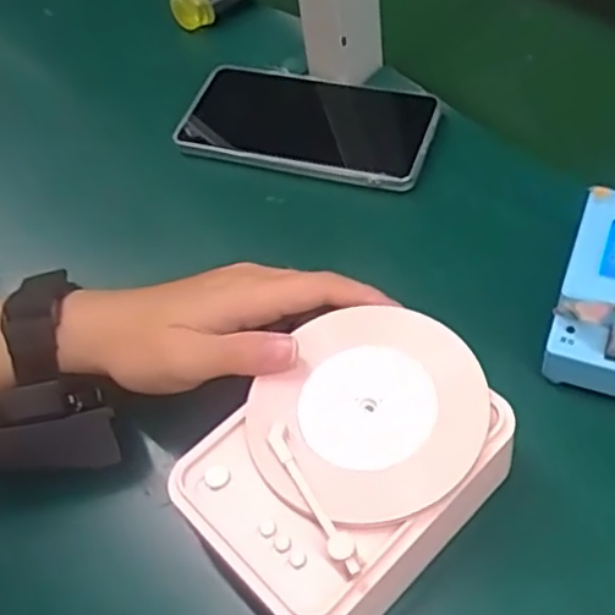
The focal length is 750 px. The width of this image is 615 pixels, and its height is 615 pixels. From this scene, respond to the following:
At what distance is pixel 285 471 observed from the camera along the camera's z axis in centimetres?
30.3

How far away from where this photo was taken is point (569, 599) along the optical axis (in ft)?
1.486

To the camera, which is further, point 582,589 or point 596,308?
point 582,589

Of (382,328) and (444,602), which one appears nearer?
(382,328)

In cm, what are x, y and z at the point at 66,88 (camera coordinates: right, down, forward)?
(-37.9, -35.0, 125.0)

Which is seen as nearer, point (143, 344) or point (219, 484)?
point (219, 484)

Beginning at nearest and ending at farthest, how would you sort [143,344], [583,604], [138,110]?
[143,344]
[583,604]
[138,110]

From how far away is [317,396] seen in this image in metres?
0.325

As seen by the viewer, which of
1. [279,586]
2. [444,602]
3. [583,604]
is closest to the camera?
[279,586]

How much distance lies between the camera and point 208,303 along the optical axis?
0.354m

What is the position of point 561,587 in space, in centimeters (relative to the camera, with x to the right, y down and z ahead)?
(15.9, 17.6, 45.5)

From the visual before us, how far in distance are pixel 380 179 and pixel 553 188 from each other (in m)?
0.115

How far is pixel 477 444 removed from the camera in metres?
0.302

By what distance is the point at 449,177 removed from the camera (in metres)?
0.488

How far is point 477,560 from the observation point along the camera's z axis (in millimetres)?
484

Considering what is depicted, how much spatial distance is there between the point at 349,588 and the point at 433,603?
0.811 ft

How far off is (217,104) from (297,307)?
276 mm

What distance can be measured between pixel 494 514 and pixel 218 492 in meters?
0.229

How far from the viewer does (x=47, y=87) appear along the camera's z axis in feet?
4.165

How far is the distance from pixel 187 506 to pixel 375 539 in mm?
78

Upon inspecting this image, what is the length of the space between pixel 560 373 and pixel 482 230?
0.165 meters

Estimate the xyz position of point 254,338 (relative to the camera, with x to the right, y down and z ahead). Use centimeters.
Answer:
(-2.2, 1.3, 33.3)

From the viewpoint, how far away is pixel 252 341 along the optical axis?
333 mm
